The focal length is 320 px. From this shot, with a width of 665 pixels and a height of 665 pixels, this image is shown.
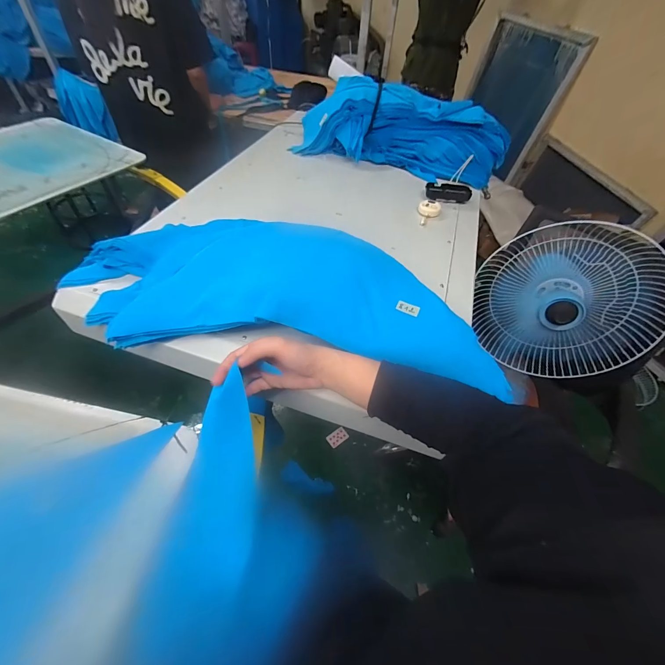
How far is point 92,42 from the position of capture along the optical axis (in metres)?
1.13

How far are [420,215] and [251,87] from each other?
1.58 m

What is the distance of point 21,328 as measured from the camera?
1.34 m

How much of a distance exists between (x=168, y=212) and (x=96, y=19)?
970mm

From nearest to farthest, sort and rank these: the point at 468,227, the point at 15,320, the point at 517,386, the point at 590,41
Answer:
the point at 468,227 → the point at 517,386 → the point at 15,320 → the point at 590,41

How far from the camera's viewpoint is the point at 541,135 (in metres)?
2.10

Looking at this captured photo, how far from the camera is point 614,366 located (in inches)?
26.68

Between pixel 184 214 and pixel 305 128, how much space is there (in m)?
0.49

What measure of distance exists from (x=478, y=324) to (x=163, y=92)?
4.830 feet

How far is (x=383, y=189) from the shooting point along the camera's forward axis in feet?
2.73

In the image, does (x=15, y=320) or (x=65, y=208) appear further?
(x=65, y=208)

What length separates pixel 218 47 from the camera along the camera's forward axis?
5.814 feet

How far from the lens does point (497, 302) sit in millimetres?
756

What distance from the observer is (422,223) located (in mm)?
733

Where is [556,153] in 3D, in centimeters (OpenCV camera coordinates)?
(146.4, -116.8, 207.0)

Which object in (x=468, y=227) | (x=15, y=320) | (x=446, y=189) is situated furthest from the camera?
(x=15, y=320)

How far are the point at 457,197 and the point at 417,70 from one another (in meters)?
1.66

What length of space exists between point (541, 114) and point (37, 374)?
3139 mm

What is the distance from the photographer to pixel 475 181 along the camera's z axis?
88.3 cm

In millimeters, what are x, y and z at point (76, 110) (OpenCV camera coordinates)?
(-1358, -1176, 1676)

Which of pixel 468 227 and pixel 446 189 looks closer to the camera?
pixel 468 227

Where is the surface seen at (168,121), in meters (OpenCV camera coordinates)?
(-0.689, -0.883, 1.326)

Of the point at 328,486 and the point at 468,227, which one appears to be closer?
the point at 468,227
